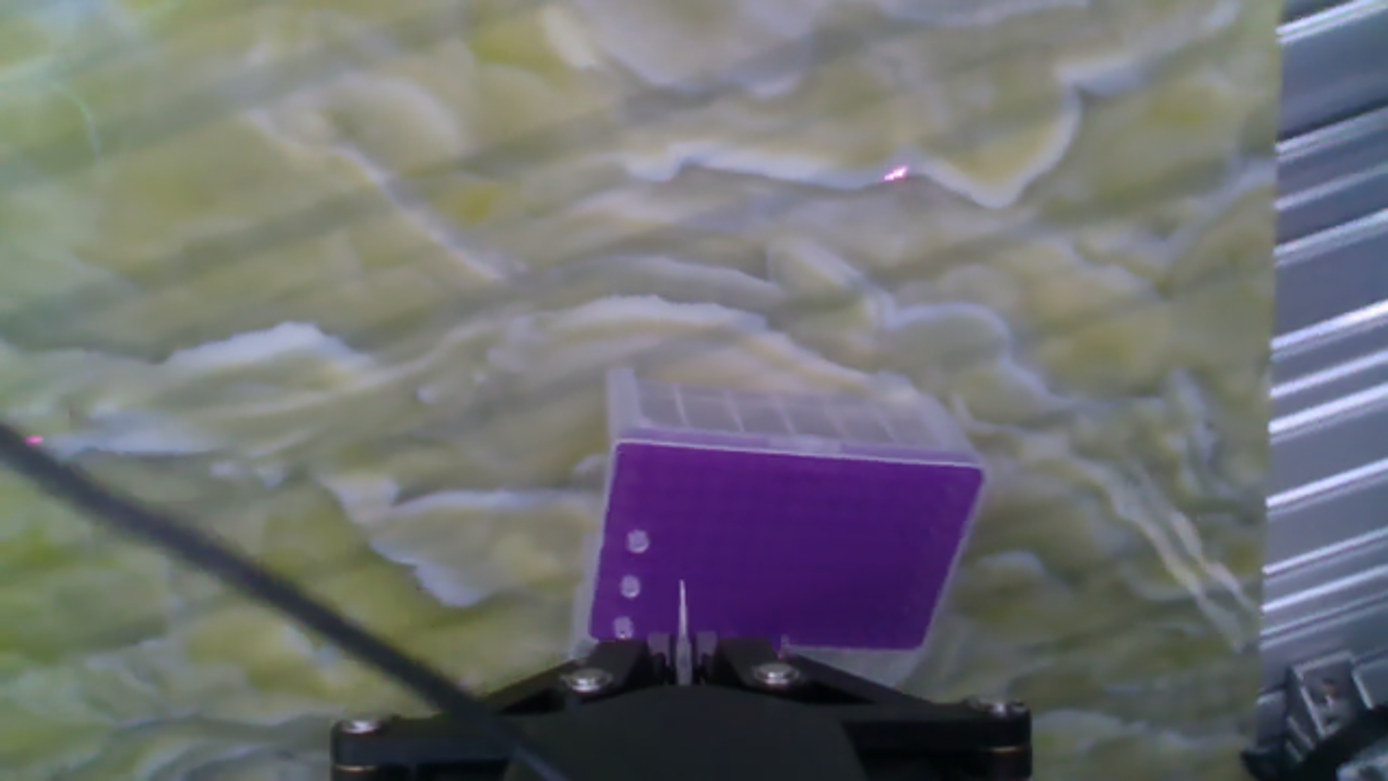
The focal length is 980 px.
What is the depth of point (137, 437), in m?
0.31
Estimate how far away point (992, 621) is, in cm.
41.3
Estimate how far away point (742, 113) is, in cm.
28.8
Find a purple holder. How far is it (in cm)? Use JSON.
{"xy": [803, 523], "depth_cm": 31.3}
